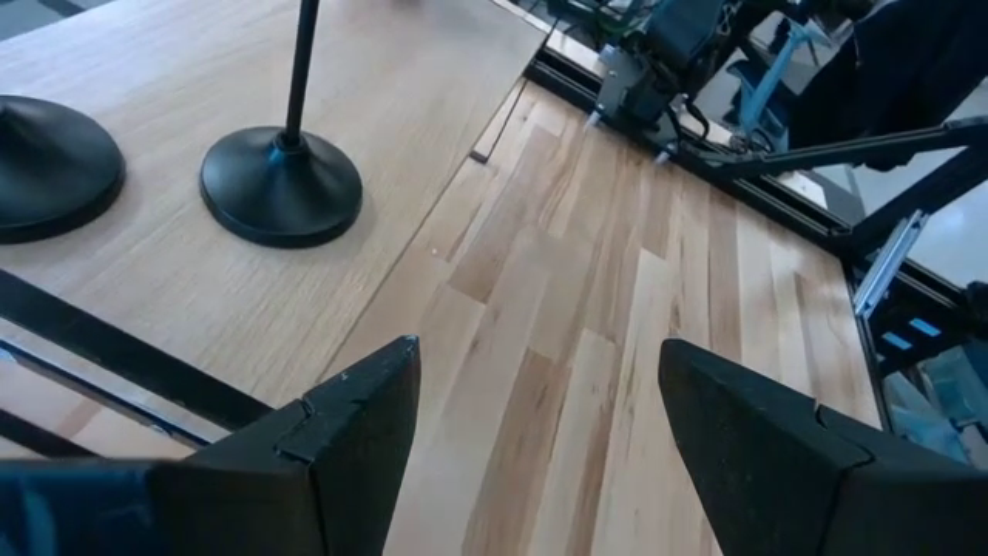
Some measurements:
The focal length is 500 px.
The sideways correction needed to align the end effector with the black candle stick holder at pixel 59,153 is 17.1 cm left.
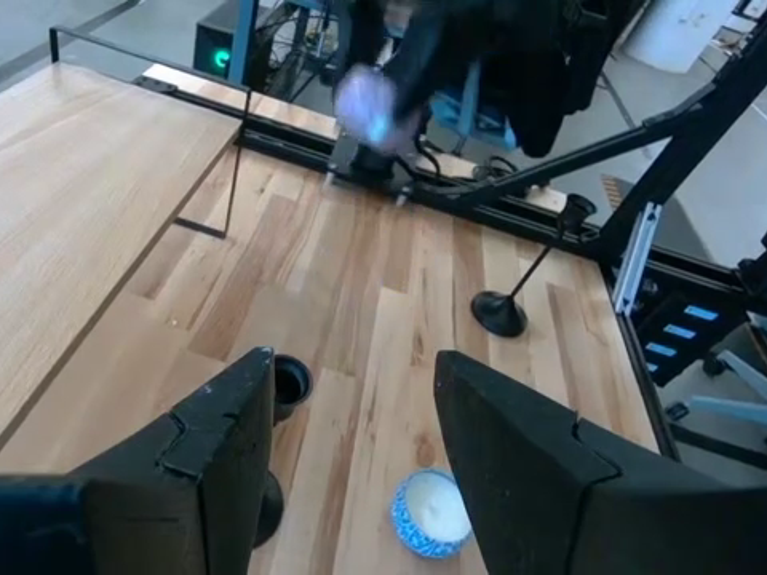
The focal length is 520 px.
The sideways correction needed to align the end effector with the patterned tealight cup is 8.1 cm right.
